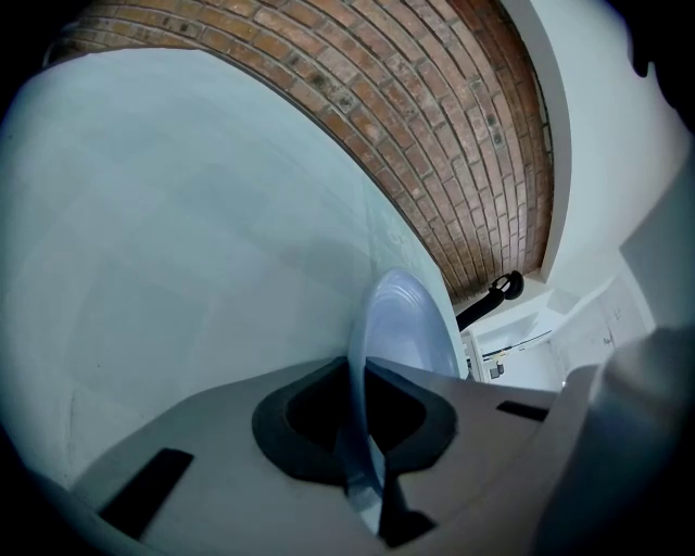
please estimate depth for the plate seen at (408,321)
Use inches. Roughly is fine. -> Depth: 8 in.
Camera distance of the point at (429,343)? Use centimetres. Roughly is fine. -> The camera is 22 cm from the point at (429,343).
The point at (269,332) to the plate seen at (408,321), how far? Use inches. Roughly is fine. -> Approximately 7 in.
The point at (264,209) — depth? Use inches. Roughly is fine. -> I'd estimate 5 in.
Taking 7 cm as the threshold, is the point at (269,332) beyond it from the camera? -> Yes
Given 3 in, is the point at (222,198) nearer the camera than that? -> No
